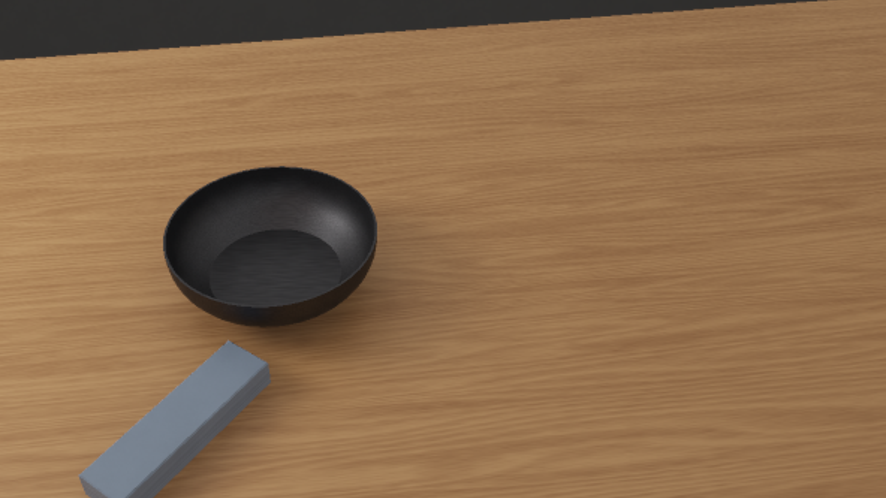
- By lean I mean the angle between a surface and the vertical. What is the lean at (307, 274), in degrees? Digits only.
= 90
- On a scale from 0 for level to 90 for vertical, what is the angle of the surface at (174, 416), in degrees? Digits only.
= 0
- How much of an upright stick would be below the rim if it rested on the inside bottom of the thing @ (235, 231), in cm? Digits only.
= 3.3
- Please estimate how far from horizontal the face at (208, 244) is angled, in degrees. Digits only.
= 37
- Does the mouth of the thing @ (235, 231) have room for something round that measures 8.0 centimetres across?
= yes
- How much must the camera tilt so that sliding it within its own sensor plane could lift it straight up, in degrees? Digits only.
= 42
